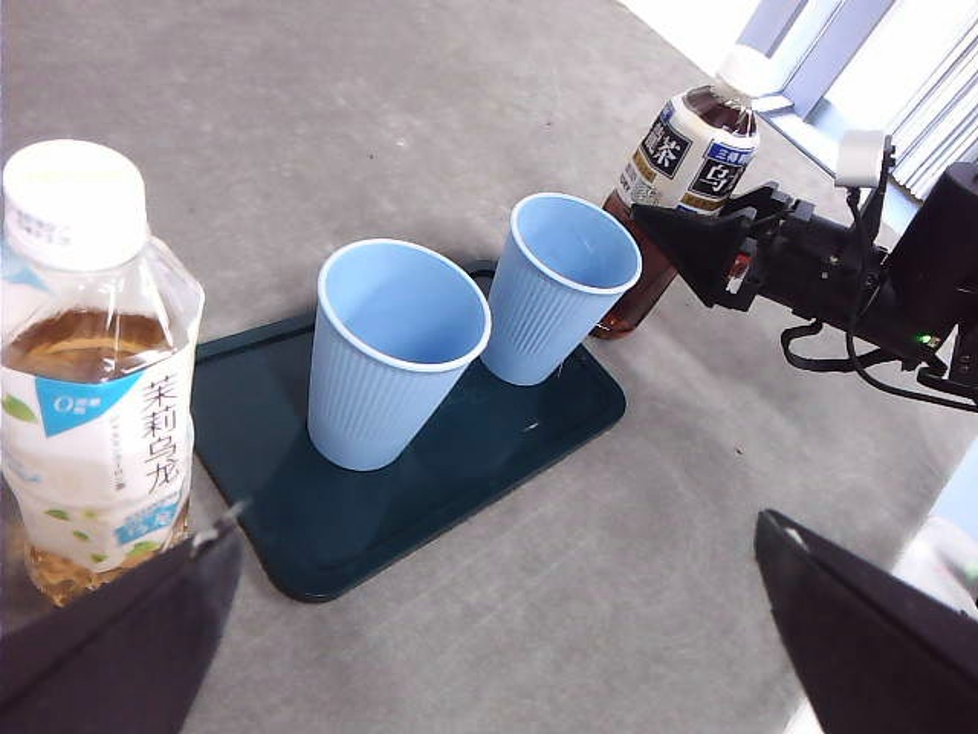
Would packing the bottle near x=688, y=167 away shrink the tally of items left of the gripper in the camera's view?
=> no
Mirror this picture across its horizontal midline: is the bottle near x=688, y=167 now right or left of centre?
=> right
